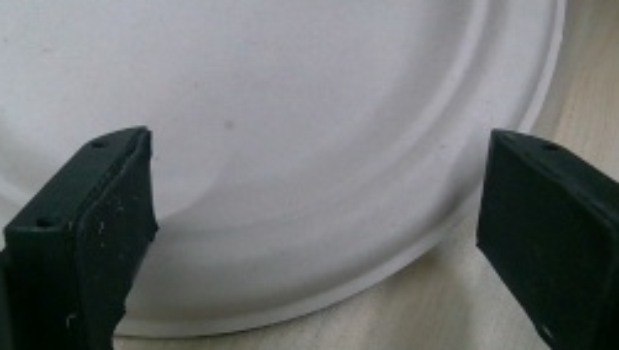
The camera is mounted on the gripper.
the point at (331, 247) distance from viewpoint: 11.1 cm.
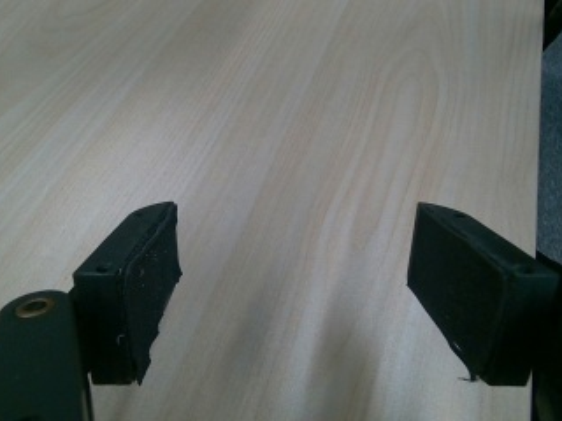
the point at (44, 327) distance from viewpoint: 5.8 cm.
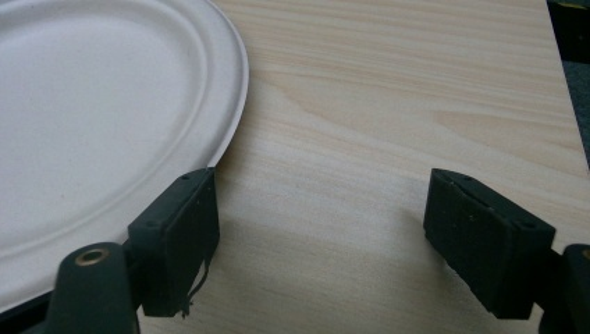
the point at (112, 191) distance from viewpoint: 10.9 cm.
